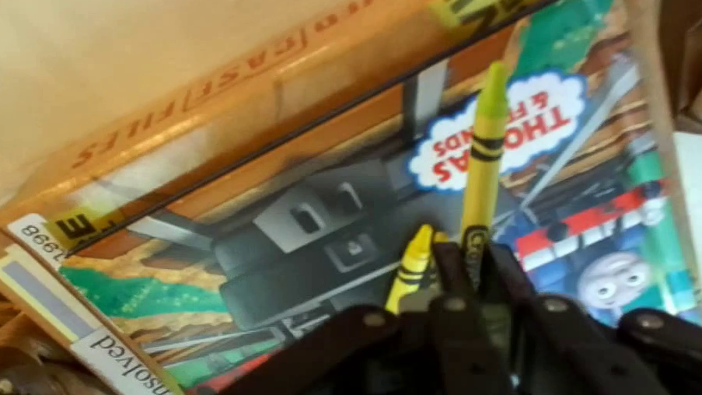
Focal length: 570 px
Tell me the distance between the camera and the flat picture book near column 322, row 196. The flat picture book near column 322, row 196 sits about 193 millimetres away.
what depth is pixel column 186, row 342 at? It's 226 millimetres away.
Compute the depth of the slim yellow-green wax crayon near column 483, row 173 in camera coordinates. The depth is 135 millimetres.
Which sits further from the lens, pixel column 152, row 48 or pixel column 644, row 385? It's pixel column 152, row 48.
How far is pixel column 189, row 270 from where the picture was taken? 208 millimetres from the camera.
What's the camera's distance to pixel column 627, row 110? It's roughly 181 millimetres from the lens.
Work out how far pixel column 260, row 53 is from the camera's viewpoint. Around 203 millimetres.
